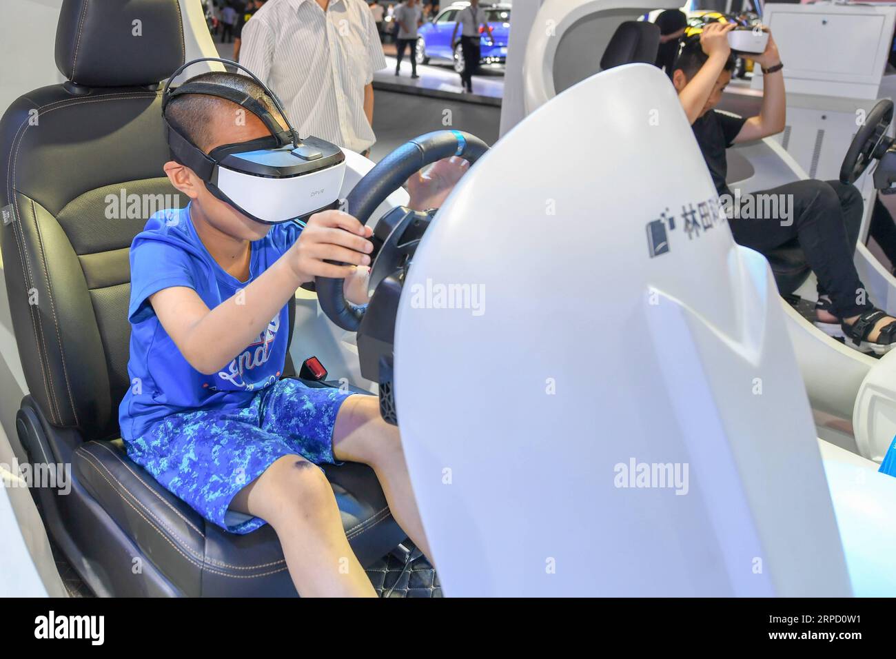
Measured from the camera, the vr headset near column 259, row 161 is 184.1 centimeters away.
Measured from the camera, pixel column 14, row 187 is 213.8 centimeters away.
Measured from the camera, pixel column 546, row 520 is 148.1 centimeters away.
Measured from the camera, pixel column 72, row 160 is 219.6 centimeters away.
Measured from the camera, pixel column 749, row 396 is 154.0 centimeters away.
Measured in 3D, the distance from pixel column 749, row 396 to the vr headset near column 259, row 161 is 81.4 centimeters.
